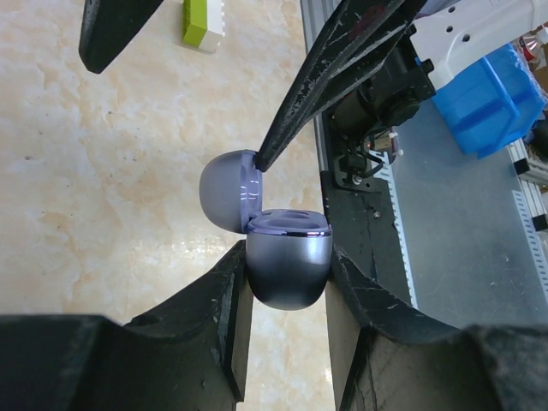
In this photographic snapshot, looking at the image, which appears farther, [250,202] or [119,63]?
[119,63]

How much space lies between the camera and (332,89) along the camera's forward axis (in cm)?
15.1

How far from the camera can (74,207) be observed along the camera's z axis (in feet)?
1.034

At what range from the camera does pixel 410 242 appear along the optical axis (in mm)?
506

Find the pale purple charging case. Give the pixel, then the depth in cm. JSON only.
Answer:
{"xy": [288, 272], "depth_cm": 10.6}

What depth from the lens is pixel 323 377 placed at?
1.222 ft

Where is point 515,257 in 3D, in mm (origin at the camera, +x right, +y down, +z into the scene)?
(425, 91, 629)

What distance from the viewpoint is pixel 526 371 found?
3.0 centimetres

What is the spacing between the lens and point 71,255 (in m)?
0.301

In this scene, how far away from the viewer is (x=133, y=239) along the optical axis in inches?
12.96

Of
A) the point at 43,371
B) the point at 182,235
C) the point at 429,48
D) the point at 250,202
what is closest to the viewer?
the point at 43,371

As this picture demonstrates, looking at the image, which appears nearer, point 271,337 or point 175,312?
point 175,312

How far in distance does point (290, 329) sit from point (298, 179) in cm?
17.5

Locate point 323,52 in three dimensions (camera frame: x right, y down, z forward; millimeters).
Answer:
(15, -47, 113)

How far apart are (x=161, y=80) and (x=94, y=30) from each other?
29.2 centimetres

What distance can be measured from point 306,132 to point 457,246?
0.970ft

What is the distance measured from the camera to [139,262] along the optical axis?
325 millimetres

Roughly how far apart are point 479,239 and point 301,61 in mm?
404
